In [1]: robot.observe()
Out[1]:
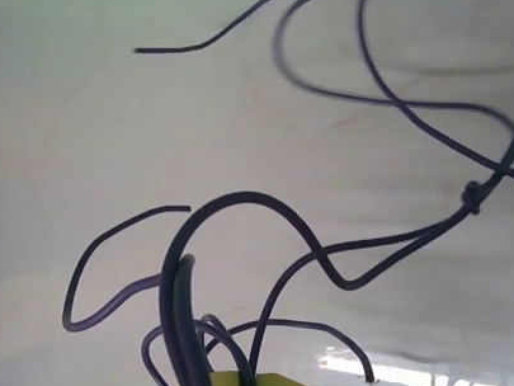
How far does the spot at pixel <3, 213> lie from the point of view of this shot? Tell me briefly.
The spot at pixel <3, 213> sits about 13.5 inches away.

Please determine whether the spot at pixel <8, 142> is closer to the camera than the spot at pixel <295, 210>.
nope

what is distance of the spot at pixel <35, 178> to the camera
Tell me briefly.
Roughly 12.2 inches from the viewpoint.

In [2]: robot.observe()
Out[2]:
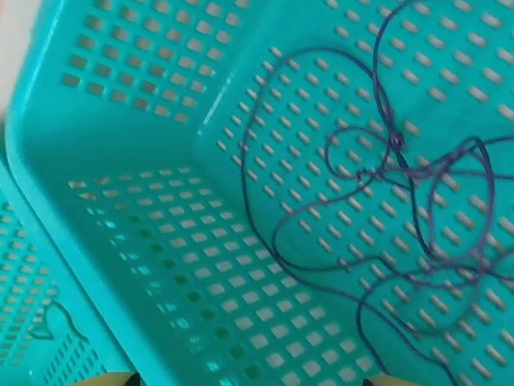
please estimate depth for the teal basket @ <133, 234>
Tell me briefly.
Depth: 9.2 inches.

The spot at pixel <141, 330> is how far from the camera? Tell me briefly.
The spot at pixel <141, 330> sits about 7.5 inches away.

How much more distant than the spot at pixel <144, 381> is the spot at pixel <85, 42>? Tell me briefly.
by 2.4 inches

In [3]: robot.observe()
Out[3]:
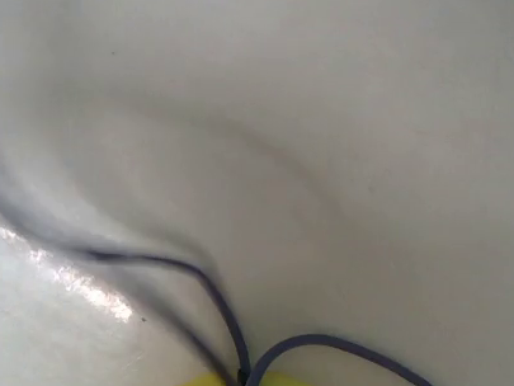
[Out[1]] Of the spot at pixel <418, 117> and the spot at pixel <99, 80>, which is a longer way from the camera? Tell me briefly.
The farther one is the spot at pixel <99, 80>.

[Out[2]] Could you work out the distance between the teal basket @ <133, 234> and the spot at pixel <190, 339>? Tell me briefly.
Somewhere around 2.5 inches.

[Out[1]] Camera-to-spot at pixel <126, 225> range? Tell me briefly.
It's roughly 10.1 inches from the lens.

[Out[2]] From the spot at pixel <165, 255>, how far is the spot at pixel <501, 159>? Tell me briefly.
Approximately 6.0 inches.

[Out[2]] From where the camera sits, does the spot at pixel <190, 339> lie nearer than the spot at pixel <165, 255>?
yep

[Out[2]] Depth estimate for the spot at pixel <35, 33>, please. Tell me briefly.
Its depth is about 9.6 inches.

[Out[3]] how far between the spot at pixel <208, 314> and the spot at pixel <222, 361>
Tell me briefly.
roughly 0.4 inches

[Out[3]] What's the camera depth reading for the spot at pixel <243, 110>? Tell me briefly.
I'd say 3.3 inches.

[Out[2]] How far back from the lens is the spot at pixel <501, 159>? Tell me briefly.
Around 8.3 inches.

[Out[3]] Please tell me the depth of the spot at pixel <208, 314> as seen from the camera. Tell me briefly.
Roughly 3.6 inches.

